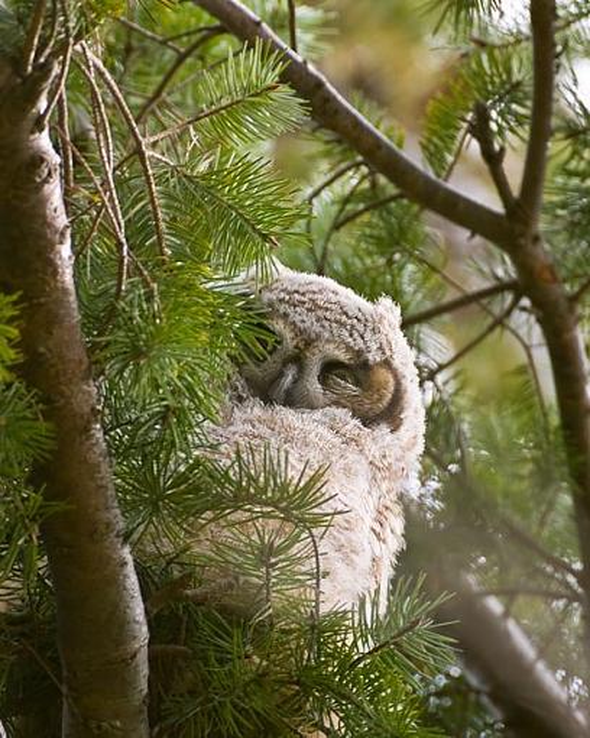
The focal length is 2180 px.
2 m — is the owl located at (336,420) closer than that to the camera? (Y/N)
Y.
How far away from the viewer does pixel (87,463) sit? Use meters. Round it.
1.0 m.
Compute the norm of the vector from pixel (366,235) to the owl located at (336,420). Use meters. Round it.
0.3 m.
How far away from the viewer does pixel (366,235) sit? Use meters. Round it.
1.6 m.
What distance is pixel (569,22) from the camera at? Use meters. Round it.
1.4 m.
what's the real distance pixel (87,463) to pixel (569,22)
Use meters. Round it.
0.5 m.
